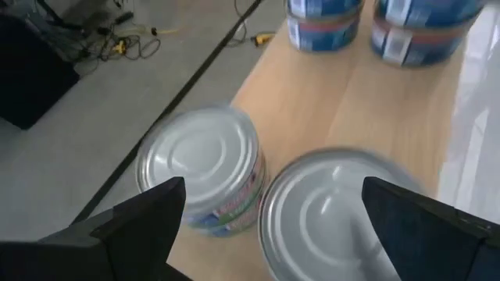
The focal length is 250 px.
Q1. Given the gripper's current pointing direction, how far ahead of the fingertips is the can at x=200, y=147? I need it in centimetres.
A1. The can at x=200, y=147: 6.0cm.

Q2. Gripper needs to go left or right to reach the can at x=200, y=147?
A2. Left, judging by the image.

